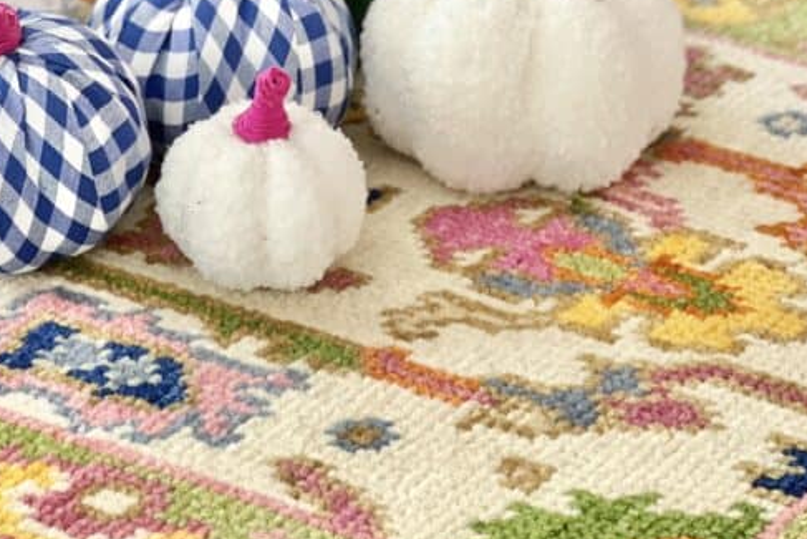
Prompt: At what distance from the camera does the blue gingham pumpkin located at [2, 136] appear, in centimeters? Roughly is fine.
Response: 151 centimeters

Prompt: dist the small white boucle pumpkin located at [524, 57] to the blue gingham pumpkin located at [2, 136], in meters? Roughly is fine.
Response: 0.21 meters

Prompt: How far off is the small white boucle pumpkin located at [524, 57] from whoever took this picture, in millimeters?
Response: 1571 millimeters

